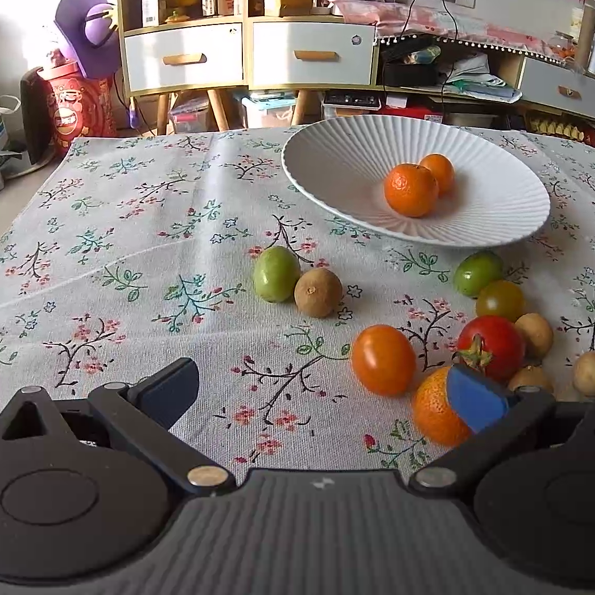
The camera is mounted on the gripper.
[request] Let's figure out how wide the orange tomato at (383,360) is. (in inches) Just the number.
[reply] 1.3
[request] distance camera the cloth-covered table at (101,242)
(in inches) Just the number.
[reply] 10.0
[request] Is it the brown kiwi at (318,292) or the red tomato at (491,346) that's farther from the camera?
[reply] brown kiwi
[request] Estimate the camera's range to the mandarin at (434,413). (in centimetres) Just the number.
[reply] 15.0
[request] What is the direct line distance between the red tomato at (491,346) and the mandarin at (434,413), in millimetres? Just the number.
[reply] 47
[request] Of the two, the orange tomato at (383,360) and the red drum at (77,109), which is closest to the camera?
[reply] orange tomato
